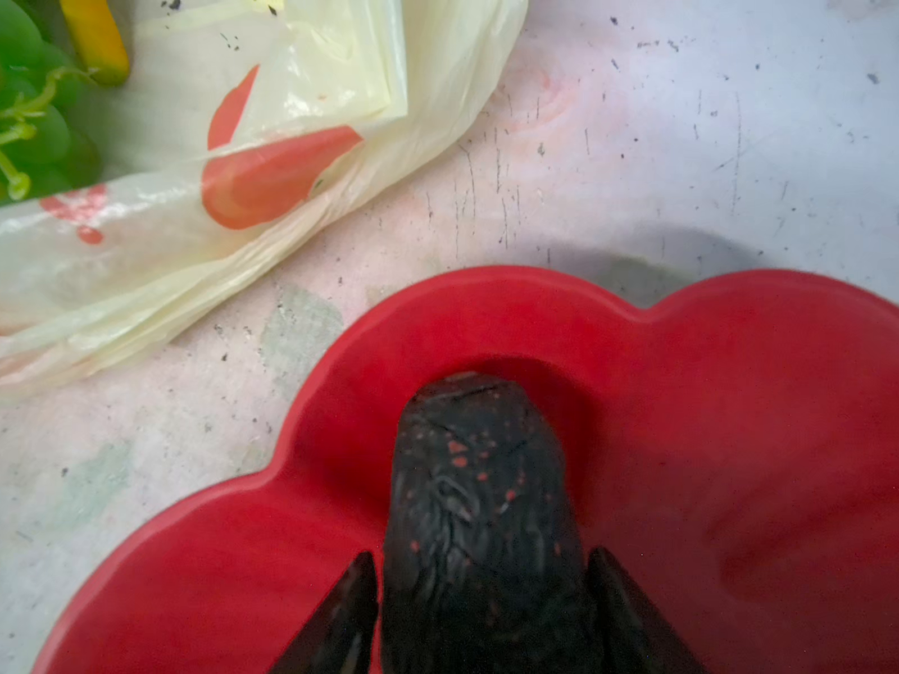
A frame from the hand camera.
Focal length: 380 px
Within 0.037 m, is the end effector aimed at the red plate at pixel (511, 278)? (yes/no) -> No
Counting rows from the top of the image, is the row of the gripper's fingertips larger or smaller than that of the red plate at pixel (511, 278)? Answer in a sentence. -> The row number is larger for the gripper's fingertips.
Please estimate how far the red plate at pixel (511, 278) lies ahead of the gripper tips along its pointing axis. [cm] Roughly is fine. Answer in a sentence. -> Only counting the approach direction, the red plate at pixel (511, 278) is forward of the fingertip plane by 2 cm.
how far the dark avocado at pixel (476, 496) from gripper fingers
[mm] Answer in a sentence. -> The Euclidean distance from the gripper fingertips to the dark avocado at pixel (476, 496) is 35 mm.
